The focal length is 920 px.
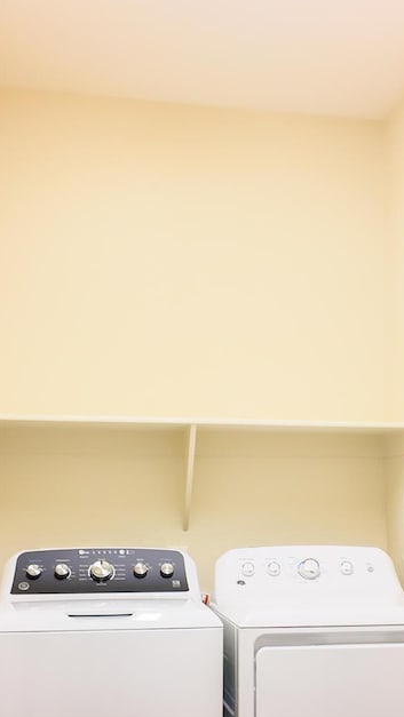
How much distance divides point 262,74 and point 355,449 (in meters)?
1.33

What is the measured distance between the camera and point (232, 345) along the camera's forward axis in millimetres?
3314

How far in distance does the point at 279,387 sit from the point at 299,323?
0.82ft

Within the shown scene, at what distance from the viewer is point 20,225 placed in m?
3.26

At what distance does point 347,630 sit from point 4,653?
89 centimetres

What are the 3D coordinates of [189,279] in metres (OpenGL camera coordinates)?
(-0.04, 0.28, -3.33)

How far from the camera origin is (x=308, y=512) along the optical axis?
3.26 m

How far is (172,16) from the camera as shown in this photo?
2.85m

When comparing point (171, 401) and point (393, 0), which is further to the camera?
point (171, 401)

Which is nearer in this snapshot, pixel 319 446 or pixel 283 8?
pixel 283 8

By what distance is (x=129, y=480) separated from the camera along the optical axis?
3175 millimetres

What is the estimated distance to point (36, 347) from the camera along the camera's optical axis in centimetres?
321

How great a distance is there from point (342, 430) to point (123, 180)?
3.85 ft

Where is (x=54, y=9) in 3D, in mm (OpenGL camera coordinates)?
(-427, 1011, -2852)

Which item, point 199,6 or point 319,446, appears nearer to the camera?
point 199,6

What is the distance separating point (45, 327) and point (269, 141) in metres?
1.07

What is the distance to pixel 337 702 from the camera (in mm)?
2324

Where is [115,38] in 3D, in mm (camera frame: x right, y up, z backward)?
(-264, 979, -2987)

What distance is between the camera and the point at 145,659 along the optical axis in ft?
7.58

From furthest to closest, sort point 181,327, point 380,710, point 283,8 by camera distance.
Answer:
point 181,327, point 283,8, point 380,710

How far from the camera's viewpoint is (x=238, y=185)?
341 cm

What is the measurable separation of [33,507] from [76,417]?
44 centimetres

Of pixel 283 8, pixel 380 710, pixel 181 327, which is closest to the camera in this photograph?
pixel 380 710
